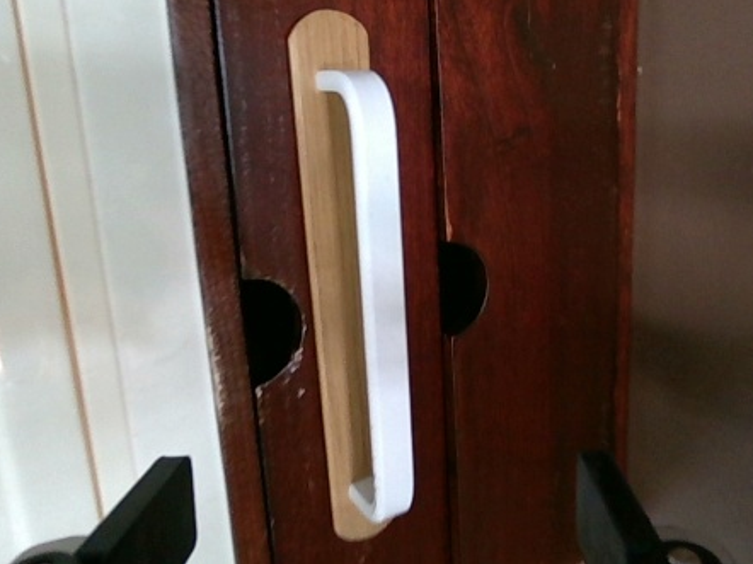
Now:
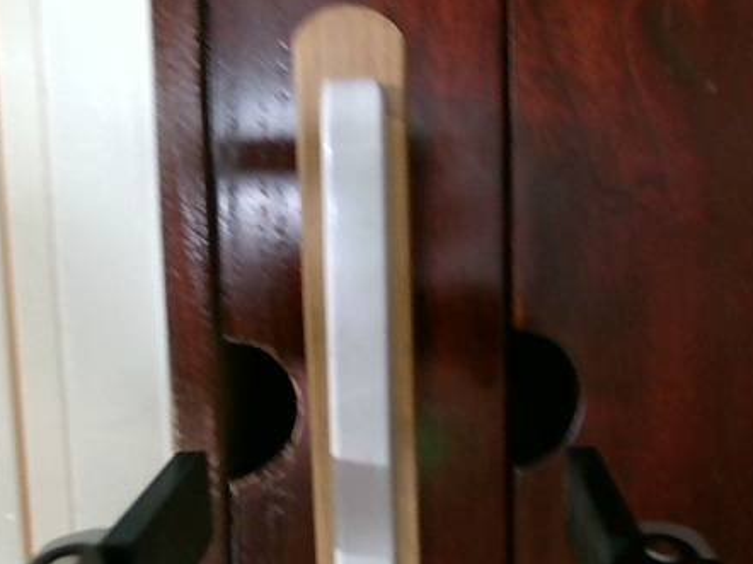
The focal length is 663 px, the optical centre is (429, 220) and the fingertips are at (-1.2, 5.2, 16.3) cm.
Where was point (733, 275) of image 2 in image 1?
[568, 190]
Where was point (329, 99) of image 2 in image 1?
[353, 90]
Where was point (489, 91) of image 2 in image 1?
[422, 72]
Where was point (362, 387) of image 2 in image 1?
[389, 308]
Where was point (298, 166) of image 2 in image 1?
[299, 137]
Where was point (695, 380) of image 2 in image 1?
[550, 262]
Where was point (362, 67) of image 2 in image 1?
[341, 58]
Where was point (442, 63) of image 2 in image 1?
[390, 53]
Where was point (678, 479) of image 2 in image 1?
[542, 326]
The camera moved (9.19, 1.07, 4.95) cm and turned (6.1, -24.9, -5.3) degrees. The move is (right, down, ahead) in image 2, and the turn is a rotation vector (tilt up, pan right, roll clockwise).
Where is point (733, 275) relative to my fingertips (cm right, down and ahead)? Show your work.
In image 1: (568, 190)
Lens distortion: small
With the camera's turn undone = (568, 190) rotated by (-6.1, 24.9, 5.3) degrees = (924, 294)
Parallax in x = 924 - 733 = 191 px
Pixels from centre = 924 - 429 = 495 px
Depth = (focal length * move right - pixels from centre * move ahead) / parallax = (663 * 9.19 - 495 * 4.95) / 191 = (6092.97 - 2450.25) / 191 = 3642.72 / 191 = 19.1 cm
Right of the camera = (x - centre x) * depth / focal length = (733 - 429) * 19.1 / 663 = 8.8 cm
Down from the camera = (y - centre y) * depth / focal length = (275 - 220) * 19.1 / 663 = 1.6 cm
Offset = (right, down, depth) - fingertips = (8.8, 1.6, 19.1) - (-1.2, 5.2, 16.3) = (10.0, -3.6, 2.8) cm
Between the fingers? no
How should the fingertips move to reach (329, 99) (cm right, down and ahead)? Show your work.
In image 1: (353, 90)
Lens distortion: small
With the camera's turn undone = (353, 90) rotated by (-6.1, 24.9, 5.3) degrees = (658, 166)
Parallax in x = 658 - 329 = 329 px
Pixels from centre = 658 - 429 = 229 px
Depth = (focal length * move right - pixels from centre * move ahead) / parallax = (663 * 9.19 - 229 * 4.95) / 329 = (6092.97 - 1133.55) / 329 = 4959.42 / 329 = 15.1 cm
Right of the camera = (x - centre x) * depth / focal length = (329 - 429) * 15.1 / 663 = -2.3 cm
Down from the camera = (y - centre y) * depth / focal length = (99 - 220) * 15.1 / 663 = -2.8 cm
Offset = (right, down, depth) - fingertips = (-2.3, -2.8, 15.1) - (-1.2, 5.2, 16.3) = (-1.1, -8.0, -1.2) cm
Between the fingers? no
